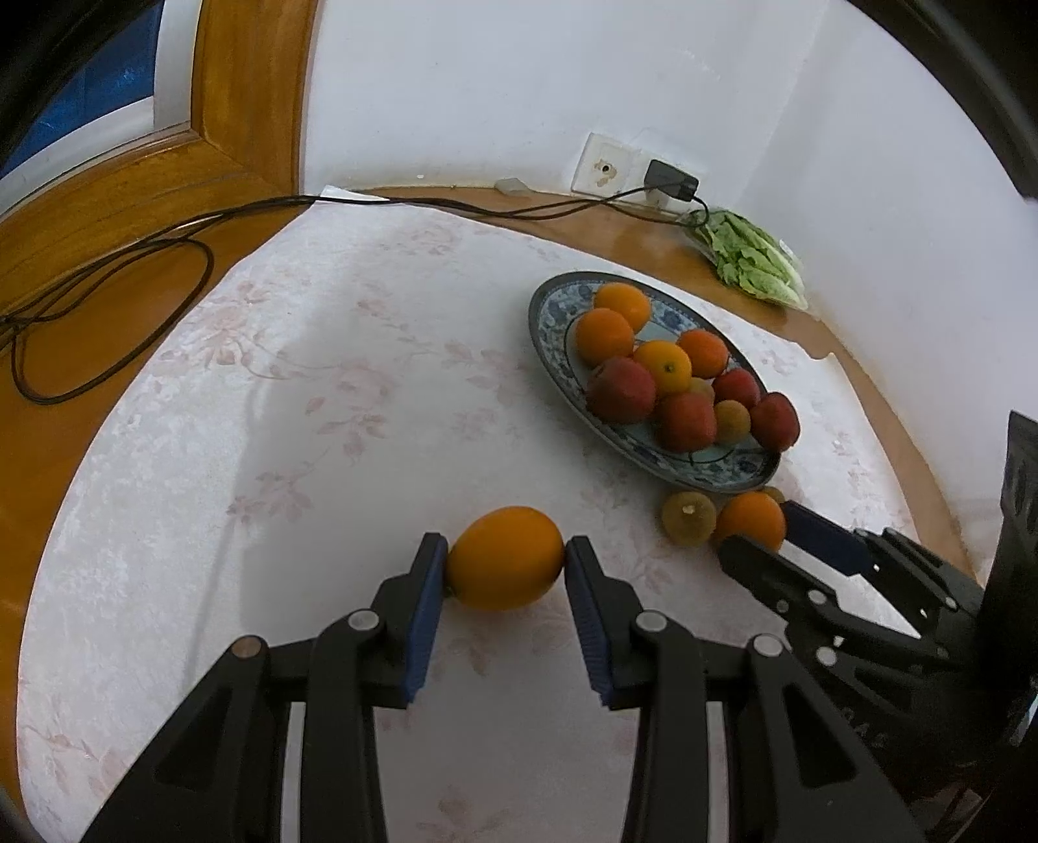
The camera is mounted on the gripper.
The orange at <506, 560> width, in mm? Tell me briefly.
Maybe 37 mm.
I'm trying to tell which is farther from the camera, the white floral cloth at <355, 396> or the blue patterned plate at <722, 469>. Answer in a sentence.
The blue patterned plate, it's more distant.
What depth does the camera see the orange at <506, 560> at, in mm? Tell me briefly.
About 109 mm from the camera.
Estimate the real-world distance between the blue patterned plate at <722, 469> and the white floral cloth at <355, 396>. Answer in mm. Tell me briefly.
Just about 185 mm.
